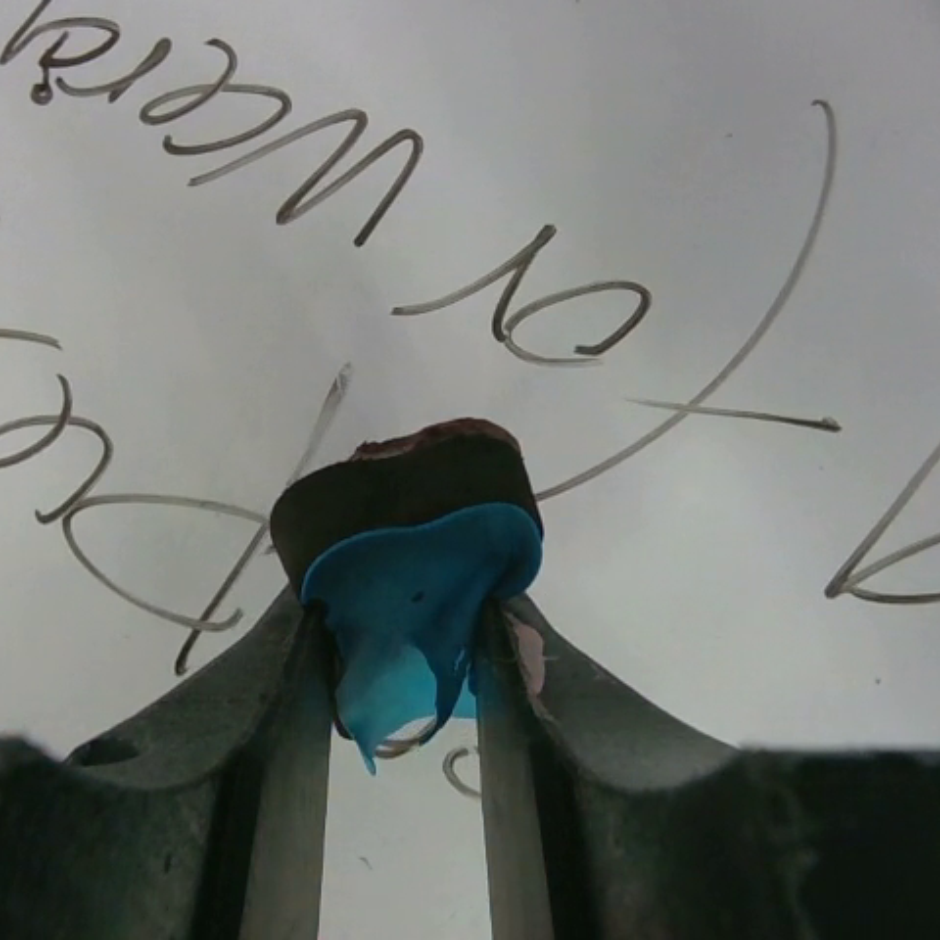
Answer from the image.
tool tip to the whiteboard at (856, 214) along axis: 8.7 cm
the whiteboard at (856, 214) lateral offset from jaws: right: 10.3 cm
